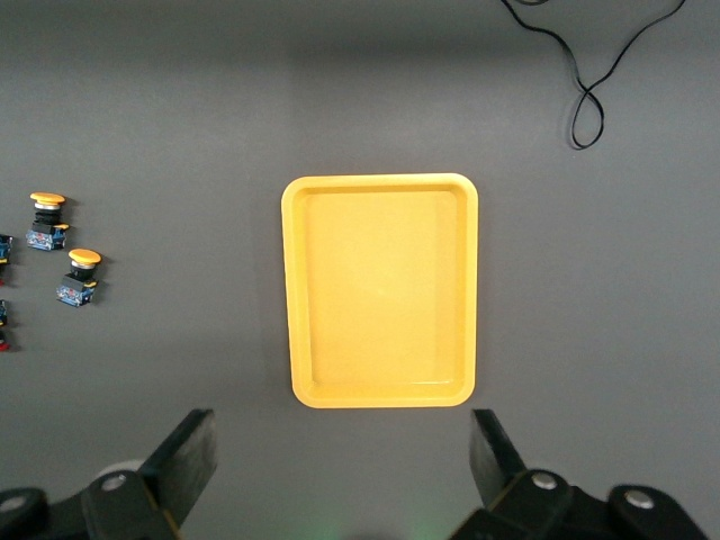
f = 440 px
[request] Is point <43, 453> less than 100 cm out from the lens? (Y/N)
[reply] Y
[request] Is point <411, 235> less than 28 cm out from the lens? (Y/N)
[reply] N
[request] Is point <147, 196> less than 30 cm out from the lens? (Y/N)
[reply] N
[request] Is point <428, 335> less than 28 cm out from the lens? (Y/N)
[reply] N
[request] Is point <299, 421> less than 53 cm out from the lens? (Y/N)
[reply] N
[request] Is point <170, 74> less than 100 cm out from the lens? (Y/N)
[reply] Y
